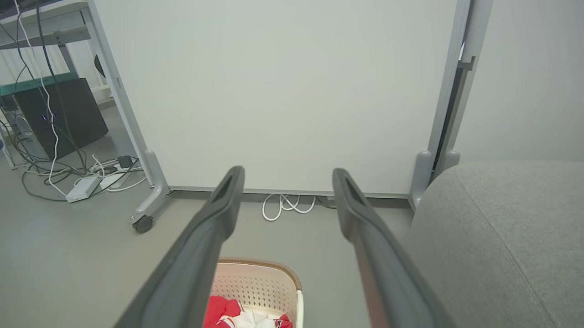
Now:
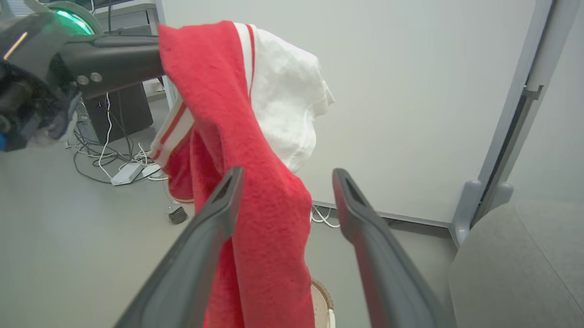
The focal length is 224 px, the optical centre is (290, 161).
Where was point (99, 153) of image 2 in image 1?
[49, 170]
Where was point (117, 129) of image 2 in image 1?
[66, 142]
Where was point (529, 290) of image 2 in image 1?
[468, 244]
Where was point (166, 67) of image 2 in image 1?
moved
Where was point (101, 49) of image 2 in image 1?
moved
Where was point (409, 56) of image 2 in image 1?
[352, 38]
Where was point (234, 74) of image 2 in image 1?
moved
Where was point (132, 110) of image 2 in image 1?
[82, 120]
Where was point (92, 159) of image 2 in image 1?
[43, 178]
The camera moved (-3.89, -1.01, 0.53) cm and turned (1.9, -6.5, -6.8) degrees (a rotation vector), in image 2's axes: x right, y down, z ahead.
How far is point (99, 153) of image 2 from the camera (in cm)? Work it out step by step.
Match in image 1: (49, 170)
Lens distortion: too large to triangulate
Depth by eye ~ 144.1 cm
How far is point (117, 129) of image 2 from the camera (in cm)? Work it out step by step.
Match in image 1: (66, 142)
Lens distortion: too large to triangulate
Depth by eye ~ 159.6 cm
